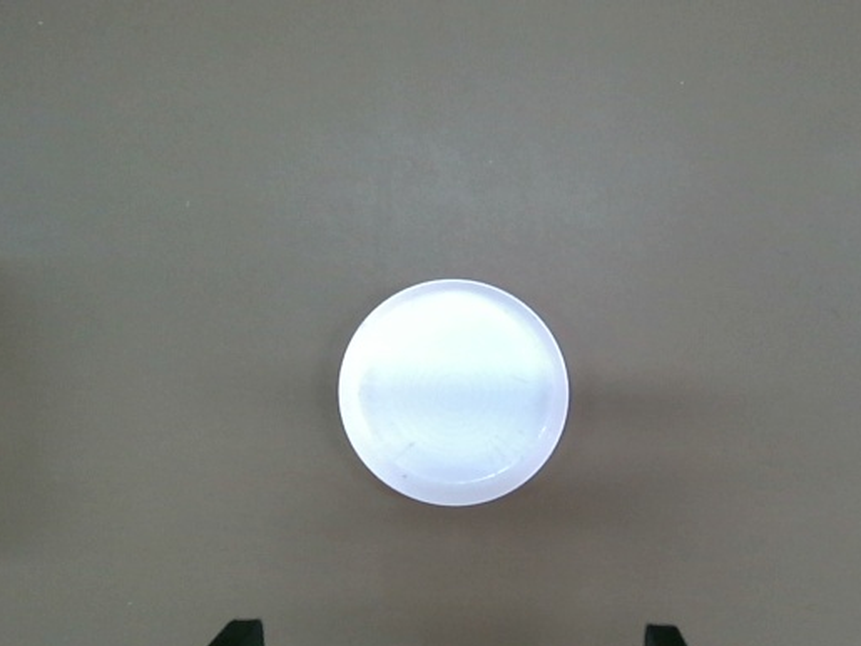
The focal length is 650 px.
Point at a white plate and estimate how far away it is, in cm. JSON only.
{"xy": [453, 390], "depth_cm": 53.0}
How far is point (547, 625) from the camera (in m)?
0.574
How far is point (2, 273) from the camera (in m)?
0.514
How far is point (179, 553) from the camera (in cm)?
55.8
